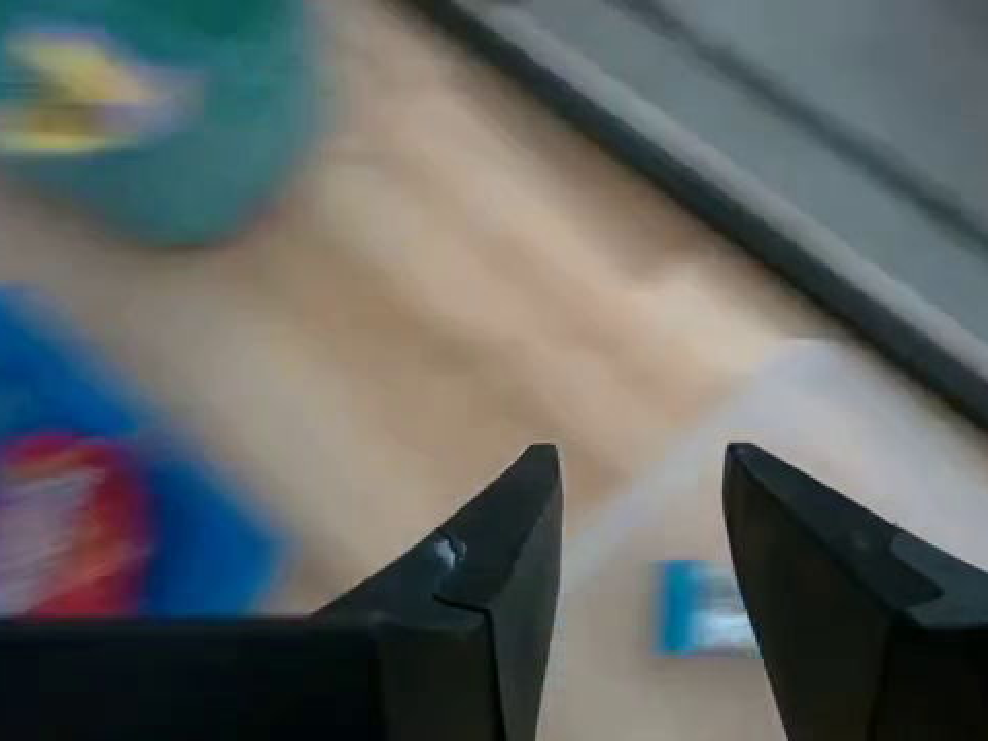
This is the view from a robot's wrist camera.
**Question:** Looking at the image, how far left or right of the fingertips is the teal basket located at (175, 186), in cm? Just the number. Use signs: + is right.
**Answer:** -18

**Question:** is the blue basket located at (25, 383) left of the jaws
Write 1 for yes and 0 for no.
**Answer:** 1

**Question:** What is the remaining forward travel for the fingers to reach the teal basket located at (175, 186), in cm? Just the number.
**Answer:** 18

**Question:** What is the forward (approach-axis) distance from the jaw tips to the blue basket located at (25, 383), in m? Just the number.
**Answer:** 0.14

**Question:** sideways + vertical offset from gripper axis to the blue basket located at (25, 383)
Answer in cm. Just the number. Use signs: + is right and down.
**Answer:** (-23, 4)

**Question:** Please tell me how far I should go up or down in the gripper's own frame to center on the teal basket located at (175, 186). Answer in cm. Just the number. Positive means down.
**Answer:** -3

